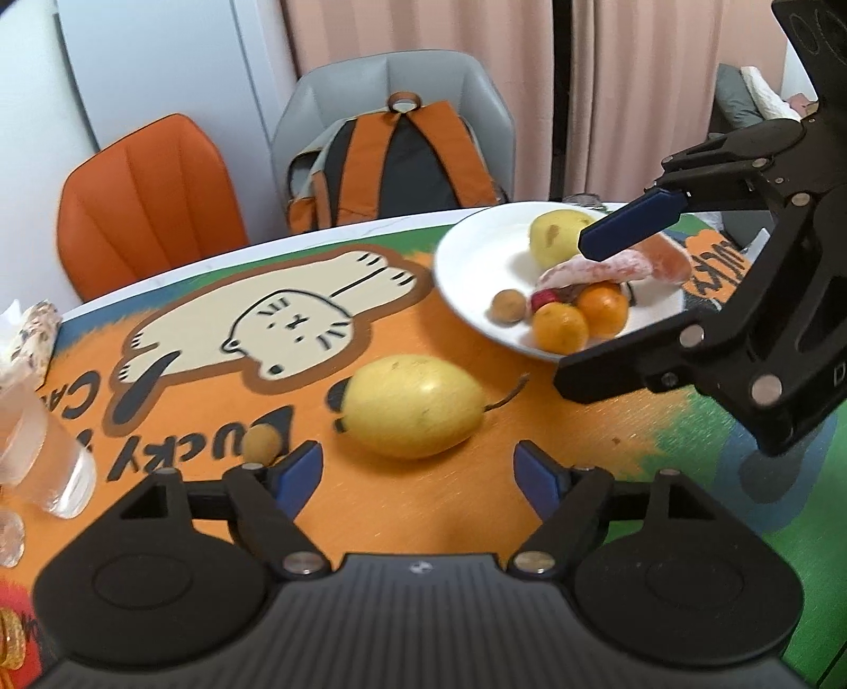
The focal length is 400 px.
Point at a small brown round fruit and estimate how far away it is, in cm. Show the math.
Position in the image: (507, 305)
Edges: (490, 306), (525, 306)
Size in pixels = 525 - 490 = 35 px
Actual size: about 2.7 cm
Depth = focal length * actual size / size in pixels = 400 * 2.7 / 35 = 30.9 cm
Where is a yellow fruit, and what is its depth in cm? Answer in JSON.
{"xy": [560, 328], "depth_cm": 25.2}
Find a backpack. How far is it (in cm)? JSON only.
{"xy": [392, 161], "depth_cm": 61.2}
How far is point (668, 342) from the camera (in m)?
0.091
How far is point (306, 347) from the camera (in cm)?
31.8
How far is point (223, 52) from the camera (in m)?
0.642
